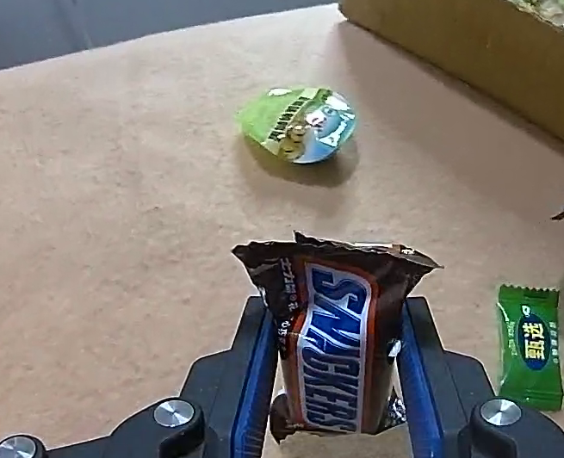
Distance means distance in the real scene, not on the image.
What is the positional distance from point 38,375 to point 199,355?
60mm

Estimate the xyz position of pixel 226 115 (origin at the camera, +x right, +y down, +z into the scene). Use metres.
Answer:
(-0.025, -0.051, 0.236)

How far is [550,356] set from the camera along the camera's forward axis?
0.548 ft

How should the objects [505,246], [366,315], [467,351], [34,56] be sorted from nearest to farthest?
[366,315] → [467,351] → [505,246] → [34,56]

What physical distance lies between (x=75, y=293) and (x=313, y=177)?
0.11m

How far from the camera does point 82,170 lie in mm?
219

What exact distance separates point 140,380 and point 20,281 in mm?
65

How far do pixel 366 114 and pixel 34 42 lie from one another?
0.61 metres

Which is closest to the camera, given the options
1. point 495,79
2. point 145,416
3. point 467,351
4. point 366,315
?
point 145,416

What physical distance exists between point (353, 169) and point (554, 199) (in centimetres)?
9.1

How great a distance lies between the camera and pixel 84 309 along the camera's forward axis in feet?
0.61

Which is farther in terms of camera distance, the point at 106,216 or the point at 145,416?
the point at 106,216

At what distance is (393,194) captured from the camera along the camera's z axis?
212 millimetres

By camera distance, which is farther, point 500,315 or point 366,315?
point 500,315

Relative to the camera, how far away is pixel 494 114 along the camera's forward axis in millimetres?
237

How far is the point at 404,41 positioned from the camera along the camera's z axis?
254 millimetres

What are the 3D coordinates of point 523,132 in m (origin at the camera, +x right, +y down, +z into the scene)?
(0.114, -0.045, 0.231)

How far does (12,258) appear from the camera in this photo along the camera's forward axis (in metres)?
0.20

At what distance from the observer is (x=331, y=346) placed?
0.334ft

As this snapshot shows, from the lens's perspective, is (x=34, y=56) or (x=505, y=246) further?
(x=34, y=56)

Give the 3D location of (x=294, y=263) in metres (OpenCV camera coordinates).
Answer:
(0.003, 0.007, 0.107)

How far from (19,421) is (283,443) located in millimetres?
92

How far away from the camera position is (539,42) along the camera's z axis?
0.627ft
